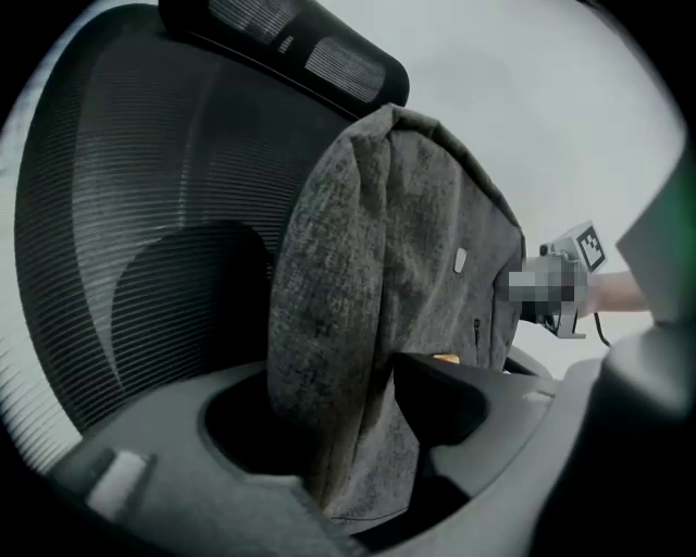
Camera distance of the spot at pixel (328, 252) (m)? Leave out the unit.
0.08
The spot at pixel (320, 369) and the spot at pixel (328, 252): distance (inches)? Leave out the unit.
2
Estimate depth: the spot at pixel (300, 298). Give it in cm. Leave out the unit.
7
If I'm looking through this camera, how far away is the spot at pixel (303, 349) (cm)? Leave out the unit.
7
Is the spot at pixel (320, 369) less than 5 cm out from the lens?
No.
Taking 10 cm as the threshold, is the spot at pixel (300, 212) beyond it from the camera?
No.
